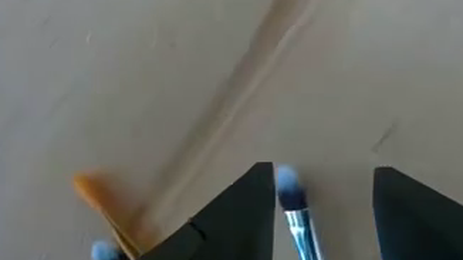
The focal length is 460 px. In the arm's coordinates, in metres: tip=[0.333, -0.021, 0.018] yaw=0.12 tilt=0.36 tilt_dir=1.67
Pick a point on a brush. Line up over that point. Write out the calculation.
Brush: pixel (293, 196)
Spot straight below the gripper: (321, 177)
Error right in the picture ≈ -0.008 m
Error up in the picture ≈ -0.005 m
Picture right, in the arm's axes = (cos(yaw), sin(yaw)) = (cos(0.12), sin(0.12)) = (0.993, 0.120)
Picture up, in the arm's axes = (-sin(yaw), cos(yaw)) = (-0.120, 0.993)
Move = error right * picture right + error up * picture up = -0.008 * (0.993, 0.120) + (-0.005) * (-0.120, 0.993) = (-0.007, -0.006) m
Target = tip + move = (0.333, -0.021) + (-0.007, -0.006) = (0.326, -0.027) m
Distance to move = sqrt((-0.007)^2 + (-0.006)^2) = 0.009 m
Lined up already (within 0.02 m)? 0.009 < 0.02, so yes
